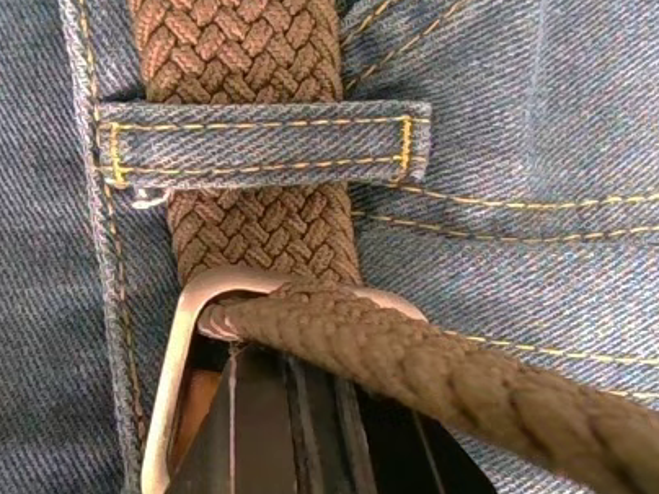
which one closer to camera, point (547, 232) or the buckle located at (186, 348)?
buckle located at (186, 348)
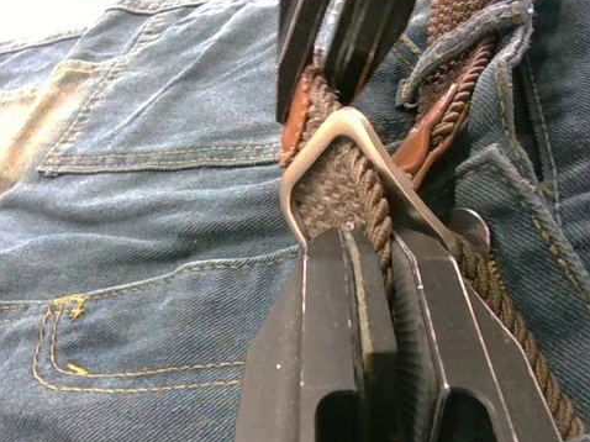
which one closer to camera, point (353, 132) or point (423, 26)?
point (353, 132)
